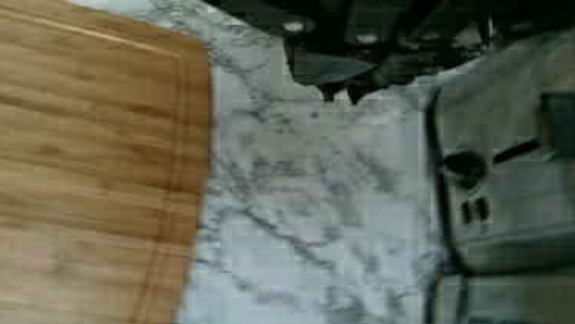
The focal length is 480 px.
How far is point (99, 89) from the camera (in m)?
0.339
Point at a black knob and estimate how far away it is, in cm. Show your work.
Location: (464, 168)
Endpoints: (452, 182), (477, 152)
Size in pixels = sqrt((477 - 452)^2 + (182 - 152)^2) = 39 px
Physical size ≈ 3.0 cm
Depth = focal length * physical size / size in pixels = 480 * 3.0 / 39 = 36.9 cm
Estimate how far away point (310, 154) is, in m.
0.396
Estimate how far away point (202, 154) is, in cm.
35.0
